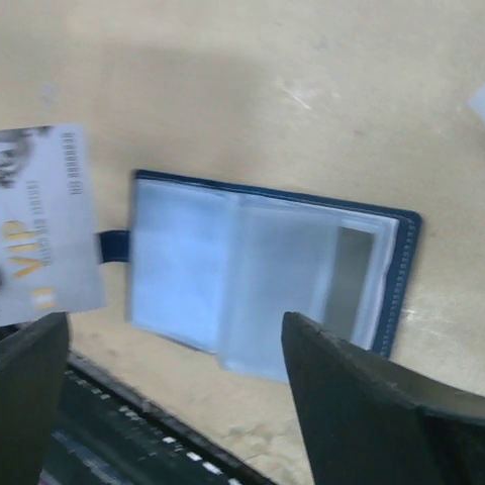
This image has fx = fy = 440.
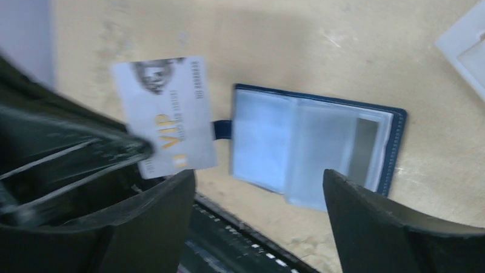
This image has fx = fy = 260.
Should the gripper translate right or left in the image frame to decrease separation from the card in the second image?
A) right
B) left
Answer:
B) left
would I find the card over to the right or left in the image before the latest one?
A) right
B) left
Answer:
B) left
